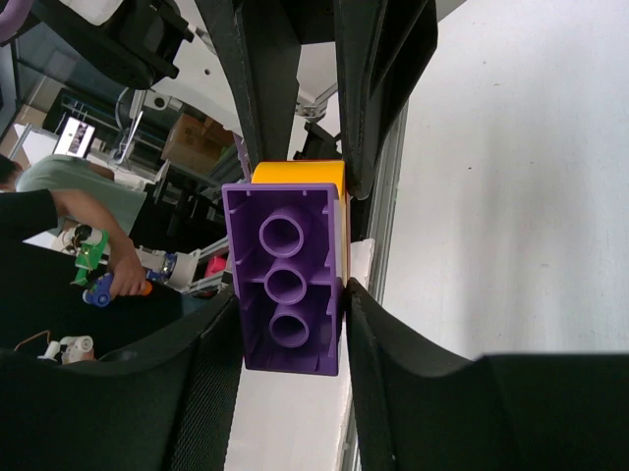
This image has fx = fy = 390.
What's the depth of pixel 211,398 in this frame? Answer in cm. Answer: 8.8 centimetres
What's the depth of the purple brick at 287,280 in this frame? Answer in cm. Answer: 12.4 centimetres
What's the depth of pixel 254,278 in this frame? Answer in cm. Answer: 12.0 centimetres
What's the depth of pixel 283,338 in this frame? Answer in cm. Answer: 12.5 centimetres
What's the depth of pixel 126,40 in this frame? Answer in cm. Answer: 36.5 centimetres
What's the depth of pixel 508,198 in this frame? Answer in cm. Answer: 39.9 centimetres
